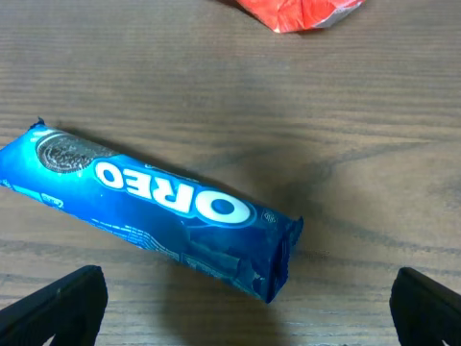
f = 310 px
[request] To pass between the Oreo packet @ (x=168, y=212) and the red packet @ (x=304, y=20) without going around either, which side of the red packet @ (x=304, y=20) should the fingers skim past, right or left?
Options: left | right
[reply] left
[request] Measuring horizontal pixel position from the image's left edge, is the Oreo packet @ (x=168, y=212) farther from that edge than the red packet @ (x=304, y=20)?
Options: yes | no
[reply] no
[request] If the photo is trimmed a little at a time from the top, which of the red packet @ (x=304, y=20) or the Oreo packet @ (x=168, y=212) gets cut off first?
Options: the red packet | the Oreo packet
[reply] the red packet
